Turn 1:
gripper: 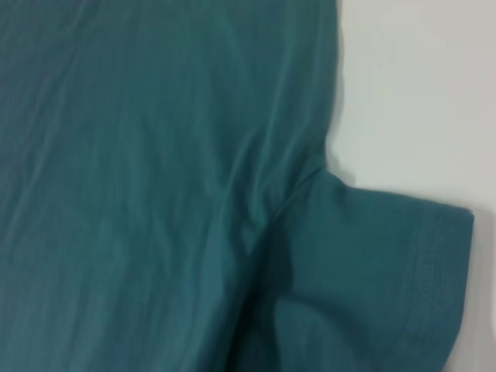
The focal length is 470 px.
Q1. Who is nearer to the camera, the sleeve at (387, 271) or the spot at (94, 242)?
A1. The sleeve at (387, 271)

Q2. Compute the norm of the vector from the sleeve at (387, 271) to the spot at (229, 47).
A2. 19.3 cm

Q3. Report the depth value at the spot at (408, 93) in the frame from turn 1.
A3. 24.6 cm

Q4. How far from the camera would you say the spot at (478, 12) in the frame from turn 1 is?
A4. 24.9 cm

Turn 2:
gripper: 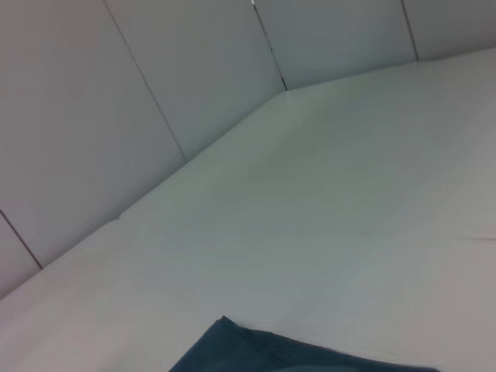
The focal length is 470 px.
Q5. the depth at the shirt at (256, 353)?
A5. 42.6 cm

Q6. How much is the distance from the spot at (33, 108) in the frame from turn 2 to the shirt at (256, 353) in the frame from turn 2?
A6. 63.7 cm

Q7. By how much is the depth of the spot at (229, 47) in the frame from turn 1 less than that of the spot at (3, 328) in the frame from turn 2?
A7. 36.6 cm

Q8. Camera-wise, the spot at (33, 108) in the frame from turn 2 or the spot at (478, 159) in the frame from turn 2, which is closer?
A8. The spot at (478, 159) in the frame from turn 2

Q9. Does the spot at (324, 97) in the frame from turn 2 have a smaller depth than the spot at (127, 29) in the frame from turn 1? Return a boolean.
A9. False

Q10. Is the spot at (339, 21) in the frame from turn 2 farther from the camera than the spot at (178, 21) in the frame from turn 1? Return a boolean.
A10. True

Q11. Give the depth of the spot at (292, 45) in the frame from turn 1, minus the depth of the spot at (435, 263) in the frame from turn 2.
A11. -13.9 cm

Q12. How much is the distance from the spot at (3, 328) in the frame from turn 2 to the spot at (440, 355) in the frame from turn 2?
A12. 61.4 cm

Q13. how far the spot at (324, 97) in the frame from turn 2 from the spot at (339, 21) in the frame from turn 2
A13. 18.1 cm

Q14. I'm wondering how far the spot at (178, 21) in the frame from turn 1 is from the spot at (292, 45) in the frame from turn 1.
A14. 11.3 cm

